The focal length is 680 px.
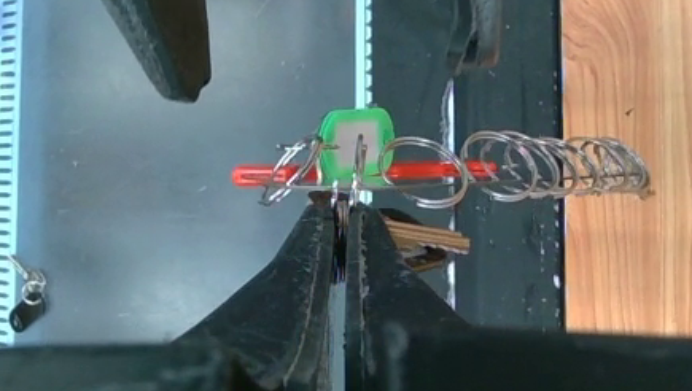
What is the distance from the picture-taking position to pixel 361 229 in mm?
125

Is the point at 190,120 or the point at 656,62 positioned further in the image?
the point at 190,120

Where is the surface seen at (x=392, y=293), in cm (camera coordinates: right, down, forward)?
(0.6, 1.3, 9.5)

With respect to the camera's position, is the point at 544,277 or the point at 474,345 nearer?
the point at 474,345

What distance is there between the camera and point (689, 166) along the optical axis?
36.5 centimetres

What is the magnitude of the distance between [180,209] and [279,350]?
1.521 ft

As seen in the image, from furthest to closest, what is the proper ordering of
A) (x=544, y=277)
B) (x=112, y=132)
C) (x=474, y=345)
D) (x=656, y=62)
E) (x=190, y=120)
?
(x=112, y=132) > (x=190, y=120) > (x=544, y=277) > (x=656, y=62) > (x=474, y=345)

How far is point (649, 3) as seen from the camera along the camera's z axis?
37.1 centimetres

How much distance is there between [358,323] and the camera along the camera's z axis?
0.277 ft

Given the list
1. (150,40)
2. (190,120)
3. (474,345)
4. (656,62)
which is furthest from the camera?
(190,120)

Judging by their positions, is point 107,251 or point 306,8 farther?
point 107,251

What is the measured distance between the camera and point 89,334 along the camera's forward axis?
57.0 centimetres

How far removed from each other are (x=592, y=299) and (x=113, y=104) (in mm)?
391

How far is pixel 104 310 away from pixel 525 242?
348mm

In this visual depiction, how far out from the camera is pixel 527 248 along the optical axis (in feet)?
1.321

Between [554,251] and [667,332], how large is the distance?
71 mm

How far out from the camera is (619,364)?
0.034 m

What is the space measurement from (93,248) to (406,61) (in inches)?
12.21

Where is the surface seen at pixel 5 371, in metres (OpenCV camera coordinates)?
(-0.017, 0.009, 0.034)

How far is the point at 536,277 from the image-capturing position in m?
0.401

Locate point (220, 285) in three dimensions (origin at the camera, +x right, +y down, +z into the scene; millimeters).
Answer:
(-92, 65, 507)

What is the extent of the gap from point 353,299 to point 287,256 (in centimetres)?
2.1

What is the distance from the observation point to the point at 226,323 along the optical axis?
85 millimetres
